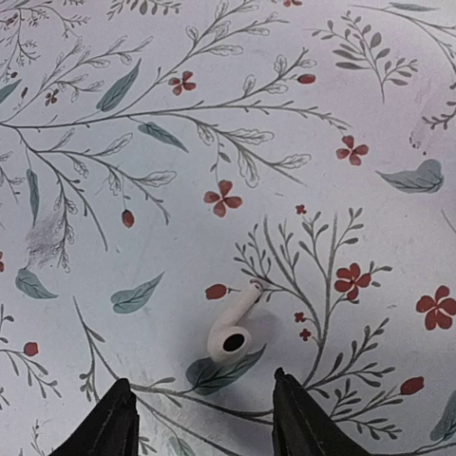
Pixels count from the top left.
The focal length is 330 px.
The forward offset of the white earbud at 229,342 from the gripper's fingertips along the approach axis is 0.020 m.
